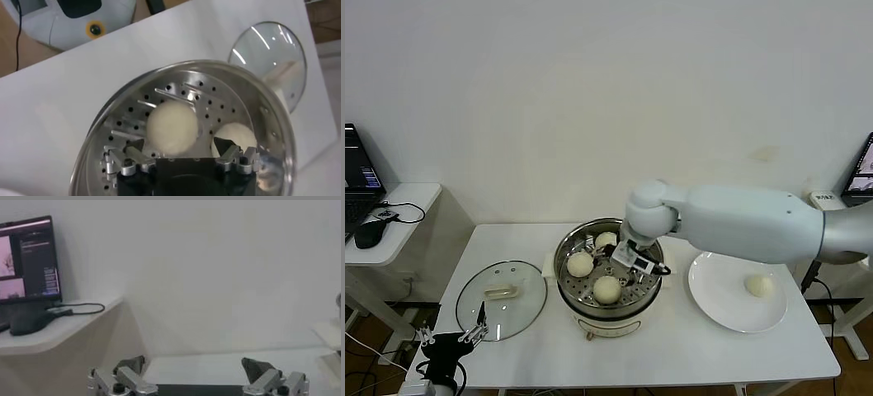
the surface at 12,371 or the laptop @ 5,277 nearer to camera
the laptop @ 5,277
Is the surface at 187,320 at less than 30 cm from the camera?
no
Out of the surface at 73,377 and the surface at 241,254, which is closer in?
the surface at 241,254
How far is the surface at 211,360 from where the picture was taken?
68.0 cm
